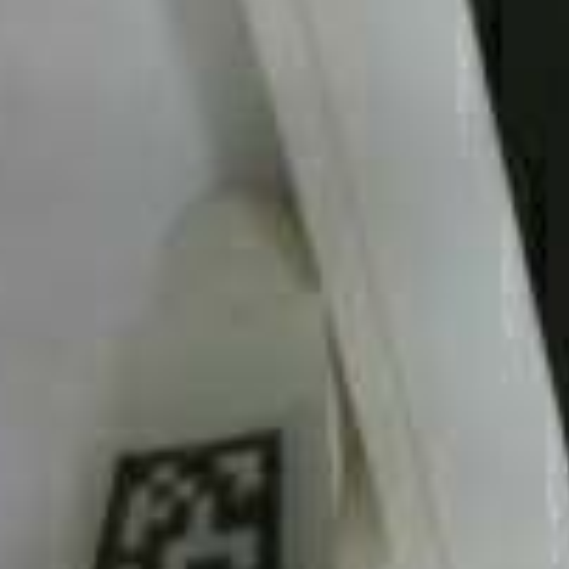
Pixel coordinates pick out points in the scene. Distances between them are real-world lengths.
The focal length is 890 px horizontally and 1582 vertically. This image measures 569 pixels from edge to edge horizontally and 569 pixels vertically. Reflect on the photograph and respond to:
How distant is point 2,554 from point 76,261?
37 mm

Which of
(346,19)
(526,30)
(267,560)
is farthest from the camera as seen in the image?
(526,30)

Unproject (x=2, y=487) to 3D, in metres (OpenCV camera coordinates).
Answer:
(-0.052, 0.021, 0.164)

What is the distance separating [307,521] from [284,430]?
0.043ft

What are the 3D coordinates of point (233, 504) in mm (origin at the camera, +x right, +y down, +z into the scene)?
(-6, 13, 96)

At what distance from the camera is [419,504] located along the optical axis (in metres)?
0.135

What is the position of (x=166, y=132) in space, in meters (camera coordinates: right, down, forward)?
(-0.020, -0.014, 0.151)

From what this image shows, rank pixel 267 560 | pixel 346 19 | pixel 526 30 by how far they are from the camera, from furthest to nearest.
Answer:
pixel 526 30 > pixel 346 19 > pixel 267 560

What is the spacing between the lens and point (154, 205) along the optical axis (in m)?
0.154

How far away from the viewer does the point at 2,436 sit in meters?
0.162

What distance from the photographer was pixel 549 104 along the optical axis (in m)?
0.152

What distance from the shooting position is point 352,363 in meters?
0.131

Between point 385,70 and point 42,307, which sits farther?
point 42,307

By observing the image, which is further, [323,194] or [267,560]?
[323,194]

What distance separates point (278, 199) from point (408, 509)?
0.038 meters

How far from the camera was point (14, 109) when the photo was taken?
150 millimetres

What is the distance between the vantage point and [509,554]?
5.39 inches

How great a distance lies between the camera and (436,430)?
0.133m

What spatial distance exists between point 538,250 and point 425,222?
1.52 inches

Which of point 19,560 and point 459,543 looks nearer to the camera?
point 459,543

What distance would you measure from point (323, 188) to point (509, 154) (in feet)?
0.143

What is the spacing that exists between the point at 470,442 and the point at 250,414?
0.041m

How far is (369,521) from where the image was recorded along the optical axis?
0.453ft
